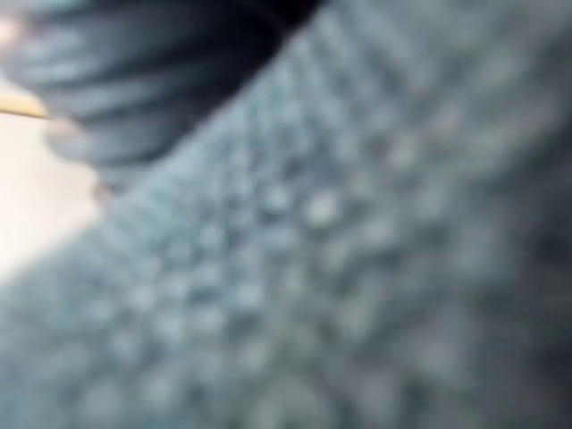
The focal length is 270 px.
Could you estimate how far the surface at x=332, y=141 is from the camera? Use cm. Answer in JSON.
Answer:
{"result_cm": 5.0}
Is the camera more than 3 cm away from the surface at x=339, y=84? Answer in JSON.
Answer:
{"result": true}
Less than 3 cm between the lens and the surface at x=167, y=285? Answer in JSON.
Answer:
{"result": false}
